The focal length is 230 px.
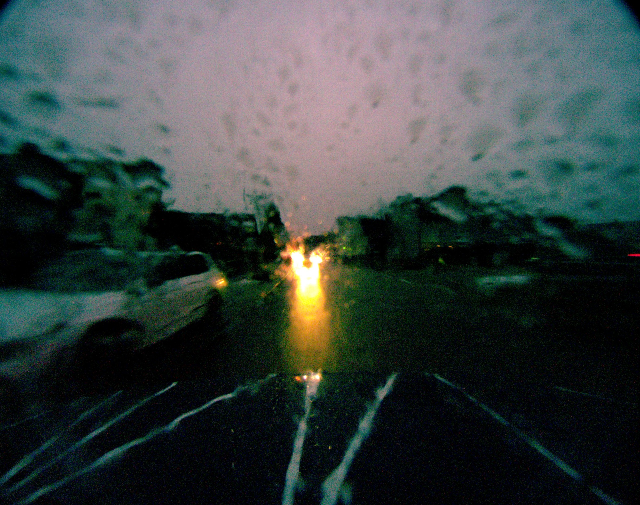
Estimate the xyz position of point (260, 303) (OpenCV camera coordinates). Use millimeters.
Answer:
(-2038, 1760, 7938)

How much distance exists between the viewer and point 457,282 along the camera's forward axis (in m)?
10.9

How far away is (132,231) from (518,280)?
30044mm

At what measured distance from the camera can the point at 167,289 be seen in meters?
3.69

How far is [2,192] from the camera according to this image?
873cm

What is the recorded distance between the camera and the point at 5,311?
2.40m

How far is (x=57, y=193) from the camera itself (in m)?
16.0

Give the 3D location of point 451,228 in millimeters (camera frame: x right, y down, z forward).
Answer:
(19608, -3449, 35390)

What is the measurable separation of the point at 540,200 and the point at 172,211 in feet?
125

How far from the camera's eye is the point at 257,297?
8.97m

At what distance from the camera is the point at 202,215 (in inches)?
1493

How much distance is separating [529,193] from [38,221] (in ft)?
72.5

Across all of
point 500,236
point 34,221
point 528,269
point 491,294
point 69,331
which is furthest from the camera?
point 500,236

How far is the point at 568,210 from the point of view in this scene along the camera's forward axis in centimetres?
1056

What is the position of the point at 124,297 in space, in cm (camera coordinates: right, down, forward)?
(-248, 57, 292)

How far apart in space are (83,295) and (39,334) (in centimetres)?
46

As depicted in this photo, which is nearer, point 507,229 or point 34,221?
point 34,221

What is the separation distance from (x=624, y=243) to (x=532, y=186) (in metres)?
77.6

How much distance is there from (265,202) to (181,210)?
1061 inches

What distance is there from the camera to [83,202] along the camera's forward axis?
57.9ft

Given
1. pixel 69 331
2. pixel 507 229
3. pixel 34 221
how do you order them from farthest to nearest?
pixel 507 229
pixel 34 221
pixel 69 331

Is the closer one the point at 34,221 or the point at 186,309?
the point at 186,309

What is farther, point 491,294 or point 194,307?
point 491,294
